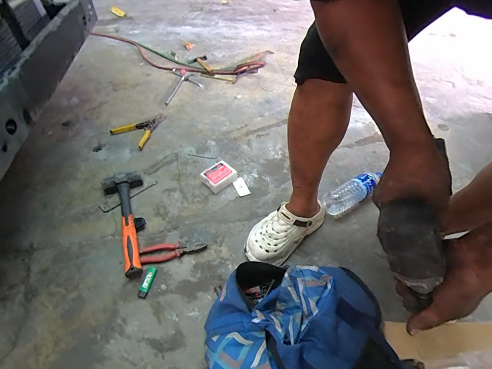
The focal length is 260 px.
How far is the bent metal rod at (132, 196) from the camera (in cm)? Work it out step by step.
Opposite edges: (99, 208), (157, 183)
True span parallel to the image plane: about 21.8 cm
Span in pixels = sqrt((157 - 99)^2 + (208 - 183)^2) = 63 px
Depth = focal length * true span / span in pixels = 260 * 21.8 / 63 = 90.0 cm
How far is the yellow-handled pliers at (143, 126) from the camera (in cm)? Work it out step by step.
Opposite edges: (110, 134), (166, 116)
True span parallel to the image plane: about 25.4 cm
Span in pixels = sqrt((166 - 110)^2 + (134 - 116)^2) = 59 px
Depth = focal length * true span / span in pixels = 260 * 25.4 / 59 = 111.9 cm
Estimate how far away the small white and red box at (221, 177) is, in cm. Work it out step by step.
Opposite edges: (205, 185), (231, 167)
True span parallel to the image plane: about 11.4 cm
Span in pixels = sqrt((231 - 205)^2 + (185 - 167)^2) = 32 px
Depth = focal length * true span / span in pixels = 260 * 11.4 / 32 = 92.6 cm
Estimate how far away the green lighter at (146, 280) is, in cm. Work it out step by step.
Opposite edges: (154, 266), (140, 298)
True span parallel to the image plane: about 9.4 cm
Span in pixels = sqrt((154 - 140)^2 + (298 - 266)^2) = 35 px
Depth = focal length * true span / span in pixels = 260 * 9.4 / 35 = 69.8 cm
